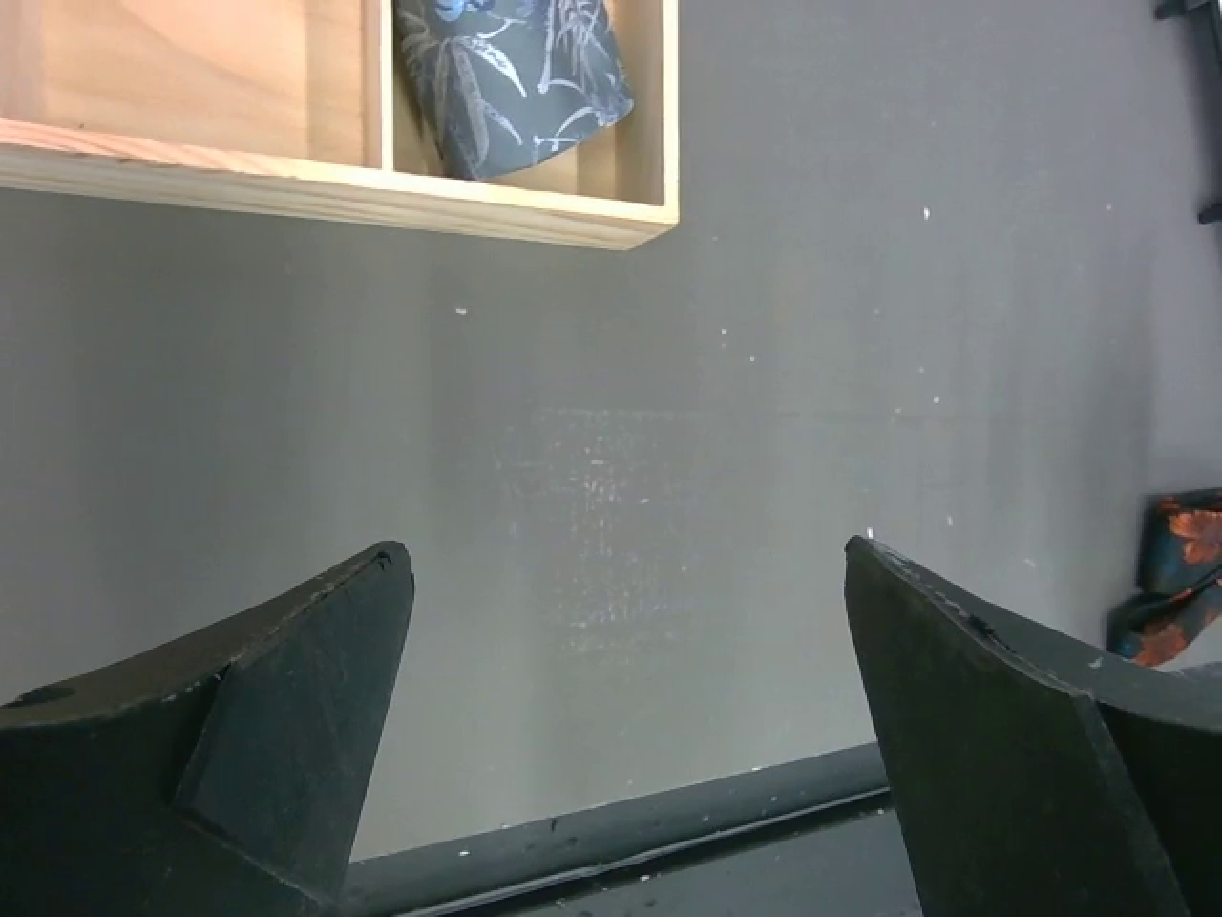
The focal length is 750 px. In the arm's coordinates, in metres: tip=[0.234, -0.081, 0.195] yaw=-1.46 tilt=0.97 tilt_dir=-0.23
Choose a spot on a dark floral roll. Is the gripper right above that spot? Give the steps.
Dark floral roll: pixel (520, 81)
Spot straight below the gripper: (441, 514)
Offset right in the picture ~ 0.011 m
Offset up in the picture ~ 0.149 m
Picture right, in the arm's axes = (cos(yaw), sin(yaw)) = (cos(-1.46), sin(-1.46)) = (0.111, -0.994)
Picture up, in the arm's axes = (-sin(yaw), cos(yaw)) = (0.994, 0.111)
Move = offset right * picture right + offset up * picture up = 0.011 * (0.111, -0.994) + 0.149 * (0.994, 0.111) = (0.149, 0.006) m
Target = tip + move = (0.234, -0.081) + (0.149, 0.006) = (0.383, -0.075) m
Length of the move = sqrt(0.149**2 + 0.006**2) = 0.149 m
Lined up (within 0.02 m)? 0.149 >= 0.02, so no
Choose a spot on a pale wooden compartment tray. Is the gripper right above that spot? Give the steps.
Pale wooden compartment tray: pixel (260, 106)
Spot straight below the gripper: (441, 514)
Offset right in the picture ~ -0.069 m
Offset up in the picture ~ 0.154 m
Picture right, in the arm's axes = (cos(yaw), sin(yaw)) = (cos(-1.46), sin(-1.46)) = (0.111, -0.994)
Picture up, in the arm's axes = (-sin(yaw), cos(yaw)) = (0.994, 0.111)
Move = offset right * picture right + offset up * picture up = -0.069 * (0.111, -0.994) + 0.154 * (0.994, 0.111) = (0.145, 0.086) m
Target = tip + move = (0.234, -0.081) + (0.145, 0.086) = (0.379, 0.005) m
Length of the move = sqrt(0.145**2 + 0.086**2) = 0.169 m
Lined up (within 0.02 m)? 0.169 >= 0.02, so no
